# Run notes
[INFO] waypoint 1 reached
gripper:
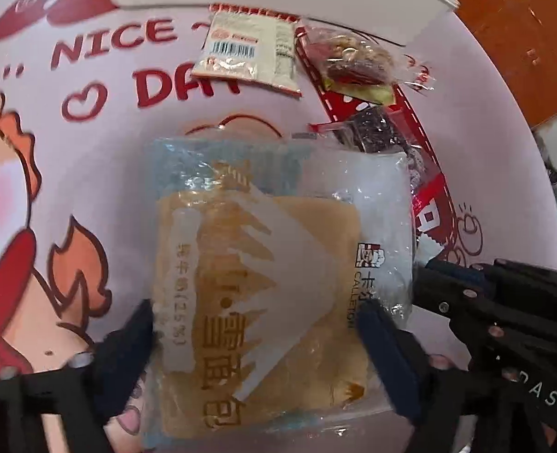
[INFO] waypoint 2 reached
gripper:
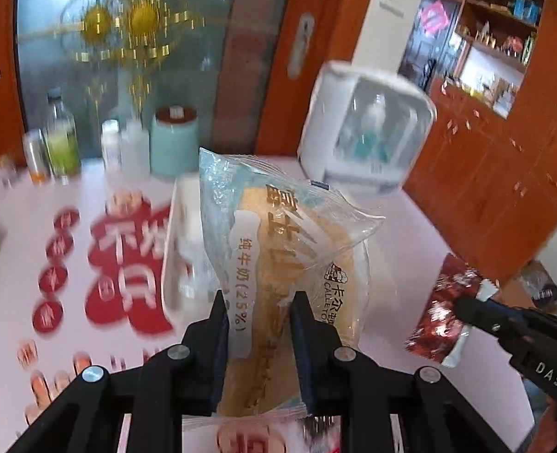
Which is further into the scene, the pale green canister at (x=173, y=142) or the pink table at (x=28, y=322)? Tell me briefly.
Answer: Looks like the pale green canister.
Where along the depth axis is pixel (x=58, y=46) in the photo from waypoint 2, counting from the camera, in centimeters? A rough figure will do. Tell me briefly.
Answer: 36cm from the camera.
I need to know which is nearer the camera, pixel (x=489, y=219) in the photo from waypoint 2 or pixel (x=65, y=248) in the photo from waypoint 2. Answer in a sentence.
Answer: Pixel (x=65, y=248) in the photo from waypoint 2 is closer to the camera.
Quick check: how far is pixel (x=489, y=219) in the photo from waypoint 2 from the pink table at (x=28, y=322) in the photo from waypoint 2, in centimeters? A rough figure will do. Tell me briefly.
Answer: Close to 217cm.
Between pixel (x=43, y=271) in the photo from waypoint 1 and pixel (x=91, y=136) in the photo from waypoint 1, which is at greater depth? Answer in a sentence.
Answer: I think pixel (x=91, y=136) in the photo from waypoint 1.
